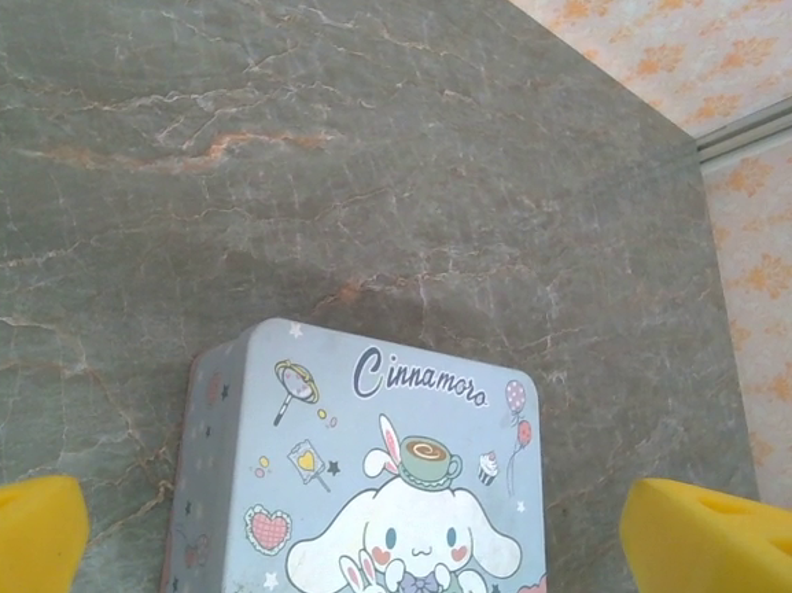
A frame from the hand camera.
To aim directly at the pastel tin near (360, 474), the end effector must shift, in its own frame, down.
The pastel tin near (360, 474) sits 132 millimeters from the gripper's fingertips.
